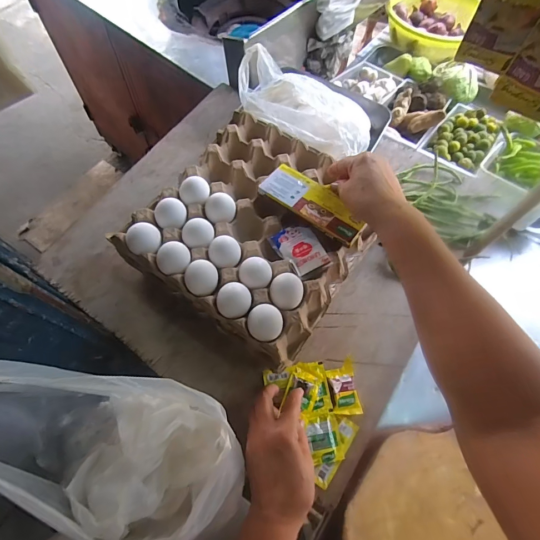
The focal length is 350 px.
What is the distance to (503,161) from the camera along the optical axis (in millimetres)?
755

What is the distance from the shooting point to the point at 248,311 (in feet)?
1.401

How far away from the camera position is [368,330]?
526 mm

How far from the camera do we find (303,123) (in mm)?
611

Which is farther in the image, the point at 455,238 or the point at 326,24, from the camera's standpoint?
the point at 326,24

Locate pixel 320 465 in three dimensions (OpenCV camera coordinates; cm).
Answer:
(6.4, 24.7, 44.6)

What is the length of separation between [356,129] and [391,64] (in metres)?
0.493

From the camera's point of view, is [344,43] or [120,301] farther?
[344,43]

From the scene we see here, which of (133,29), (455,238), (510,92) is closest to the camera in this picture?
(510,92)

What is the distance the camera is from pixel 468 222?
0.597 metres

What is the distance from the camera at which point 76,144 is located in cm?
177.9

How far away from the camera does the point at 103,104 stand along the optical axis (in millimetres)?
1379

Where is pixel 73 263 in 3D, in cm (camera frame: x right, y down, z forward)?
(-32.2, -1.0, 57.6)

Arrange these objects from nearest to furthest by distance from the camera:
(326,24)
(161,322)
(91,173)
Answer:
1. (161,322)
2. (326,24)
3. (91,173)

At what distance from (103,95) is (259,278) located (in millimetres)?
1252

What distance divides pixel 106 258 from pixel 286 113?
391 millimetres

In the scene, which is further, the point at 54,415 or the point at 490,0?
the point at 54,415

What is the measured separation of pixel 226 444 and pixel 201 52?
899mm

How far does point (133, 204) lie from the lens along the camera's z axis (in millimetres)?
612

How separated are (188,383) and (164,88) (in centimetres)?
84.0

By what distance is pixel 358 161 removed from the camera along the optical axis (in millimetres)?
426

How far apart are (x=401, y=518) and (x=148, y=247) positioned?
1.595 ft

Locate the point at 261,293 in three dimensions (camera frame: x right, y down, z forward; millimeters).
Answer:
(-10, 29, 432)
